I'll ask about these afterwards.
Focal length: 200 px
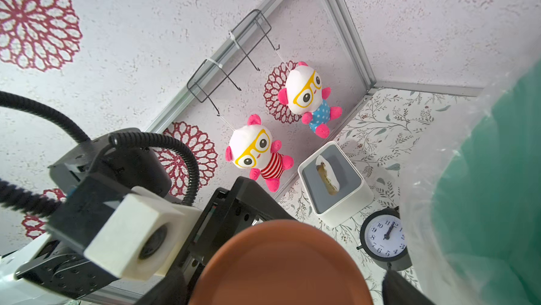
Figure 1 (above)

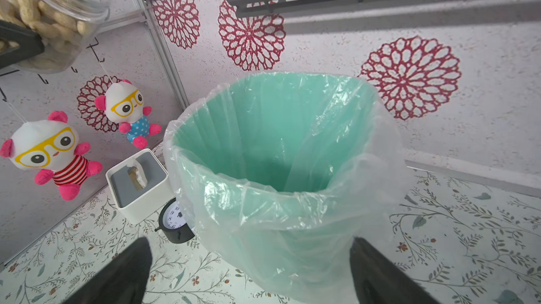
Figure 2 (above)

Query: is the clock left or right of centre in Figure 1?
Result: Right.
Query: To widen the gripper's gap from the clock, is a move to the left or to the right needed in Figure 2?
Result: Right.
